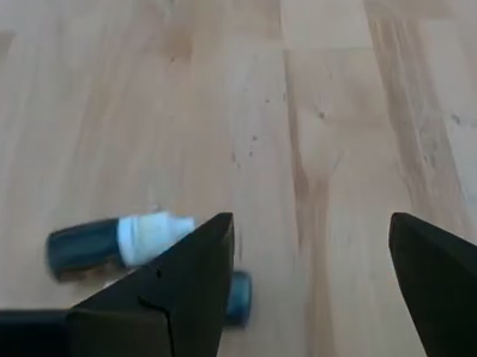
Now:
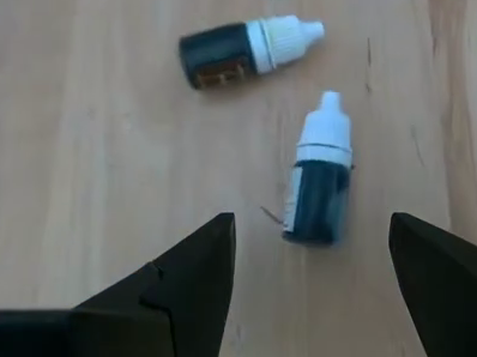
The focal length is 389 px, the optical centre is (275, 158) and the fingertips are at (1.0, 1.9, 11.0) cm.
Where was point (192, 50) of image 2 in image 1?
[59, 248]
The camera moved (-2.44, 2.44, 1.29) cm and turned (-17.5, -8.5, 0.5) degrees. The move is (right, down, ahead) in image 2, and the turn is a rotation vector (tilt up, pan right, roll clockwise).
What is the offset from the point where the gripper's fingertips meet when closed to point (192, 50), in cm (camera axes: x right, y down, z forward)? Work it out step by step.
Same point in image 1: (59, 248)
Lens distortion: small
With the camera's turn undone = (59, 248) rotated by (17.5, 8.5, -0.5) degrees = (133, 127)
Shift in y = 127 - 50 = 77 px
Pixels from centre = 127 - 158 = -31 px
Depth = (focal length * move down - pixels from centre * move ahead) / shift = (389 * 2.44 - (-31) * 1.29) / 77 = (949.16 - (-39.99)) / 77 = 989.15 / 77 = 12.8 cm
Right of the camera = (x - centre x) * depth / focal length = (192 - 275) * 12.8 / 389 = -2.7 cm
Down from the camera = (y - centre y) * depth / focal length = (50 - 158) * 12.8 / 389 = -3.6 cm
From the fingertips = (right, down, depth) - fingertips = (-2.7, -3.6, 12.8) - (1.0, 1.9, 11.0) = (-3.7, -5.5, 1.8) cm
If I closed now, would that point be between the fingertips? no
